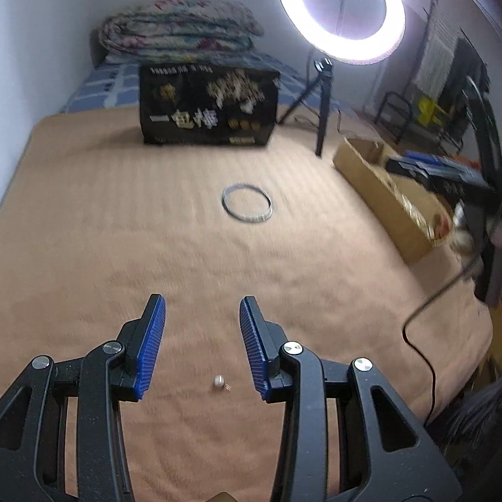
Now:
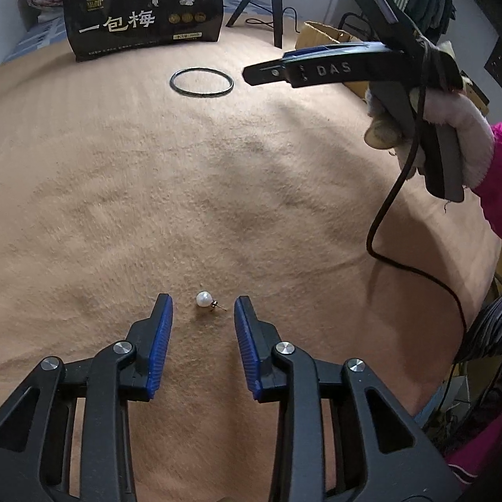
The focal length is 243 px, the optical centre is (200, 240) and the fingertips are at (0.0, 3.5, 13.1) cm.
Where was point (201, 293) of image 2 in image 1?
[218, 376]
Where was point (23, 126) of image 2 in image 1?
[94, 205]
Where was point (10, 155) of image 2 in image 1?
[84, 233]
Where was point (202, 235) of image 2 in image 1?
[226, 339]
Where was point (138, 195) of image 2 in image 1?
[187, 304]
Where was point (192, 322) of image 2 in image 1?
[209, 393]
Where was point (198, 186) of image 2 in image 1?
[229, 306]
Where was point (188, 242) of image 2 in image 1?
[215, 343]
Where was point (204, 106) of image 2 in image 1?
[245, 232]
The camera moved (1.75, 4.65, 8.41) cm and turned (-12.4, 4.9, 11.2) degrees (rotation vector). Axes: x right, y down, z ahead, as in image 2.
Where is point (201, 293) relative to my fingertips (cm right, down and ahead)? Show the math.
In image 1: (218, 376)
Lens distortion: too large to triangulate
Depth by eye ~ 13.4 cm
Right of the camera = (x - centre x) * depth / focal length = (201 - 200) * 13.4 / 243 = 0.1 cm
Down from the camera = (y - centre y) * depth / focal length = (293 - 240) * 13.4 / 243 = 2.9 cm
Offset = (right, down, depth) - fingertips = (0.1, 2.9, 13.4) - (0.0, 3.5, 13.1) = (0.1, -0.6, 0.3) cm
Would closing now pinch that exact spot? yes
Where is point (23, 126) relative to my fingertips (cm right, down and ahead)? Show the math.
In image 1: (94, 205)
Lens distortion: too large to triangulate
Depth by eye ~ 19.1 cm
Right of the camera ~ -19.5 cm
Down from the camera ~ -12.5 cm
Offset = (right, down, depth) - fingertips = (-19.5, -12.5, 19.1) - (0.0, 3.5, 13.1) = (-19.5, -16.0, 6.0) cm
Would closing now pinch that exact spot? no
